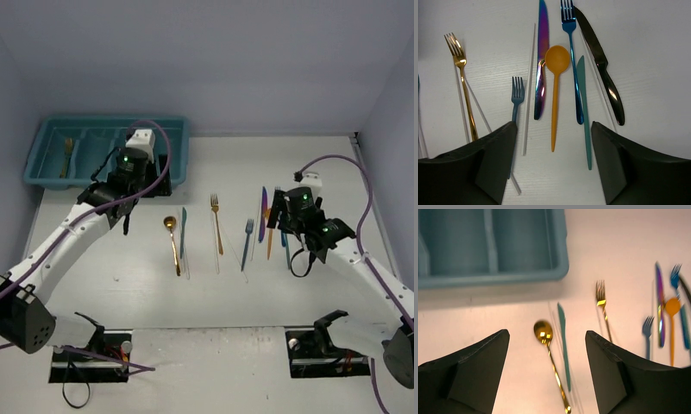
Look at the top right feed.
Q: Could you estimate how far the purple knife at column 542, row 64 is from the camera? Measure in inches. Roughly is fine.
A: I'd say 11 in.
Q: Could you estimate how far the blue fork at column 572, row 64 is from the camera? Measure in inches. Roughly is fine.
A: I'd say 11 in.
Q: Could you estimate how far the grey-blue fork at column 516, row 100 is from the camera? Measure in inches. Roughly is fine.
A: I'd say 12 in.
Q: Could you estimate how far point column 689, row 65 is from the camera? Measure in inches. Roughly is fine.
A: I'd say 10 in.
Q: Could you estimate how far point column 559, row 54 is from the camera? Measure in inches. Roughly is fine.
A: I'd say 11 in.
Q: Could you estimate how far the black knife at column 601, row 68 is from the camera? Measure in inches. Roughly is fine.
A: I'd say 11 in.
